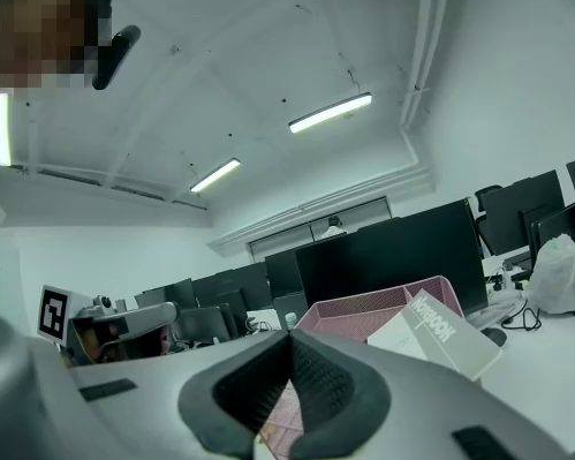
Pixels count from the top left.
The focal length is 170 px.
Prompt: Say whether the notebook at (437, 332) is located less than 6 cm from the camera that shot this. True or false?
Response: False.

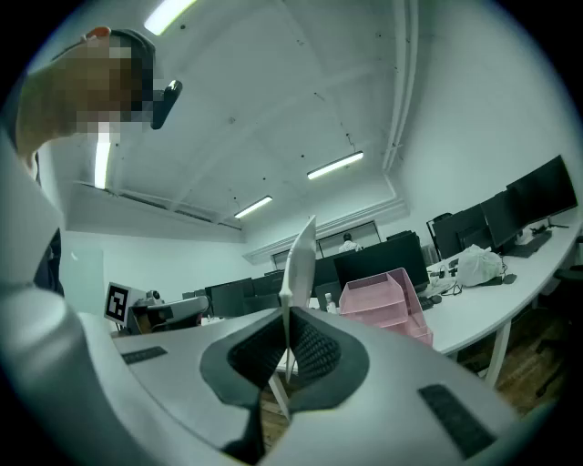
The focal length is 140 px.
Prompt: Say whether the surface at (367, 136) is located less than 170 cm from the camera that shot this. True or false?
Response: False.

